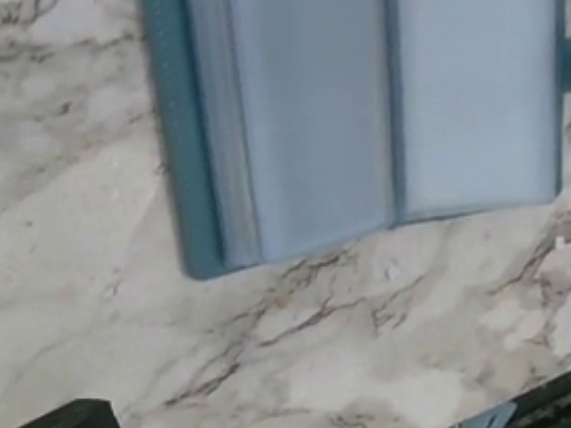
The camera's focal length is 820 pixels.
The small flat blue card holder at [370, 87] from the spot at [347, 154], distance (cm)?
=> 2.4 cm.
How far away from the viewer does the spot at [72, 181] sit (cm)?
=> 26.5 cm.
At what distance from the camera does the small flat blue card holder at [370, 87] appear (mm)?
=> 288 mm.
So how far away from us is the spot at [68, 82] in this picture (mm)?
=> 258 mm.
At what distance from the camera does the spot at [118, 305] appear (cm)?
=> 28.1 cm.
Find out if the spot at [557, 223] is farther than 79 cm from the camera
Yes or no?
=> No.
